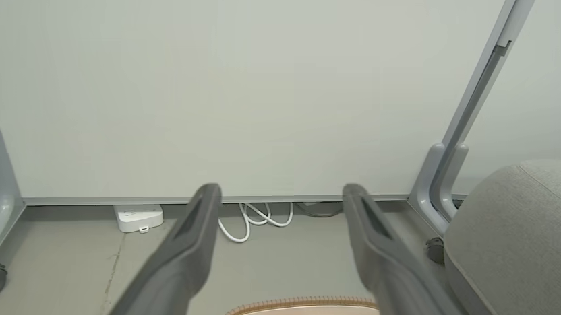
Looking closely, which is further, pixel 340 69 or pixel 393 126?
pixel 393 126

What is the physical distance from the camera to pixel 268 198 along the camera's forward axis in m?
0.794

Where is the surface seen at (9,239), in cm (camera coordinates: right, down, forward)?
(-54.8, 16.7, 66.2)

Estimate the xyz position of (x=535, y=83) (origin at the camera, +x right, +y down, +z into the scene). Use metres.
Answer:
(0.627, -0.182, 0.776)

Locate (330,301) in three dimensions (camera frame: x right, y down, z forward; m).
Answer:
(0.073, 0.211, 0.467)

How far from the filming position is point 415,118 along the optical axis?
76.1cm

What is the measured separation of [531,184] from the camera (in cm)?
51.7

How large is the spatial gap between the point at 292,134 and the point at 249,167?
0.391 feet

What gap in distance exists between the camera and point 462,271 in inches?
23.68

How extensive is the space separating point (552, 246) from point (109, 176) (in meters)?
0.780

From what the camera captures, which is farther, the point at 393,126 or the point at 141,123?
the point at 393,126

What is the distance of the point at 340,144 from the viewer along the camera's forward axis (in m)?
0.756

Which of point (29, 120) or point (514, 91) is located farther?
point (514, 91)

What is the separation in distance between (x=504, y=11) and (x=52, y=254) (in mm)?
1042

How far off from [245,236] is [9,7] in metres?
0.591

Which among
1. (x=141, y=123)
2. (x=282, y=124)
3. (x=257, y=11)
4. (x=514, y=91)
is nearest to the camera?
(x=257, y=11)

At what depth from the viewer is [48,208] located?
0.756m

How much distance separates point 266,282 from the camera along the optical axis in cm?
67.0

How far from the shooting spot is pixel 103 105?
0.603 meters

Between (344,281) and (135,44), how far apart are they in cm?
61.4

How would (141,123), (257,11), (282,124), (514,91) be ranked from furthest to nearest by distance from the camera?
(514,91) → (282,124) → (141,123) → (257,11)

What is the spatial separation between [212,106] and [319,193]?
1.133ft

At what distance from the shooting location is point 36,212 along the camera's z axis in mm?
738
